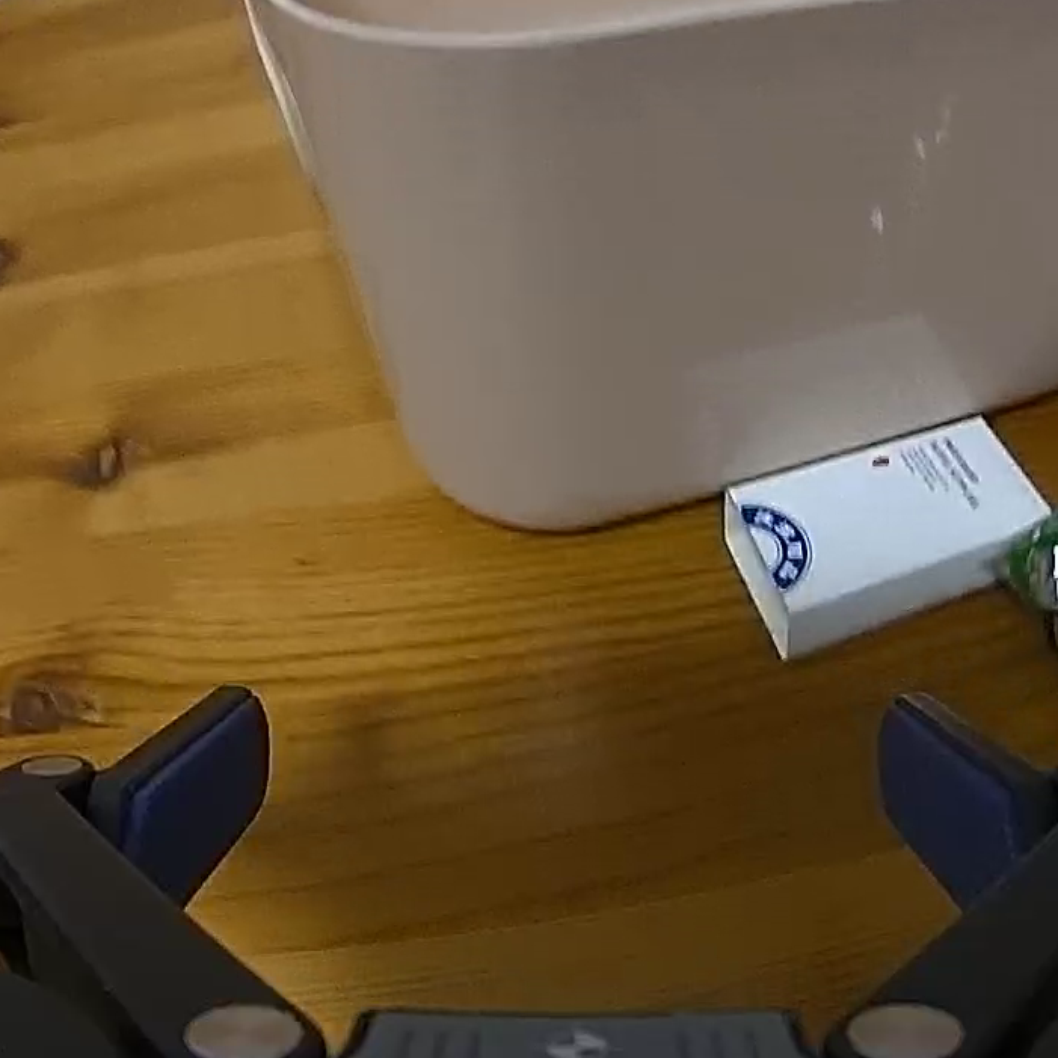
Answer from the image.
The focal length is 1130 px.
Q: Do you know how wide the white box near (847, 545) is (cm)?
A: 3.3 centimeters.
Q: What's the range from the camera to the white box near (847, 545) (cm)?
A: 20.6 centimeters.
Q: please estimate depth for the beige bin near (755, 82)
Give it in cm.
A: 14.3 centimeters.
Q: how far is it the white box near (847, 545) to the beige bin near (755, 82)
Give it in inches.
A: 3.8 inches.
